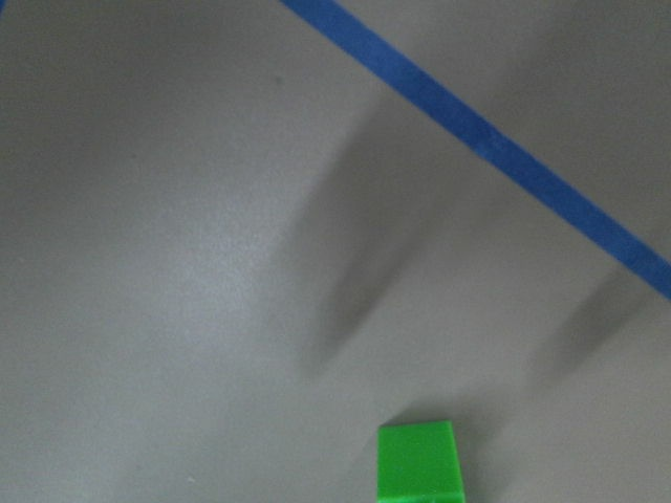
- the spot at 150,292 z distance from camera: 7.7 in
- deeper object, the spot at 645,50 vs the spot at 622,281: The spot at 622,281
- estimated 3D distance, the spot at 150,292 to the spot at 622,281: 7.1 in
- the spot at 121,474 depth estimate: 9.2 in
